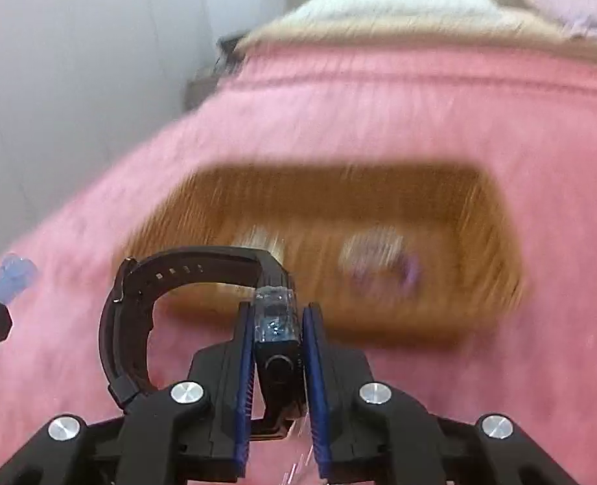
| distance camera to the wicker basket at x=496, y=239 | 10.2 inches |
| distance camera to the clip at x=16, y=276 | 5.3 inches |
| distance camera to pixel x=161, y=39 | 61.7 inches |
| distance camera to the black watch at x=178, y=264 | 5.3 inches |
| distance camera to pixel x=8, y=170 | 38.4 inches |
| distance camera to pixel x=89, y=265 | 15.1 inches |
